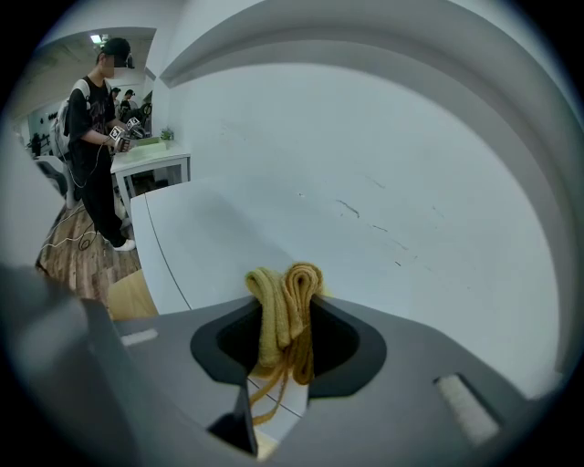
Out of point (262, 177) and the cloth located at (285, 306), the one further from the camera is point (262, 177).
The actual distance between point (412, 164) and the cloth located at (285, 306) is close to 15.2 inches.
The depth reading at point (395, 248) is 13.0 inches.
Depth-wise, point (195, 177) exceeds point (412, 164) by 27.3 inches.
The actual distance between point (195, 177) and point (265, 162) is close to 32.5 inches.
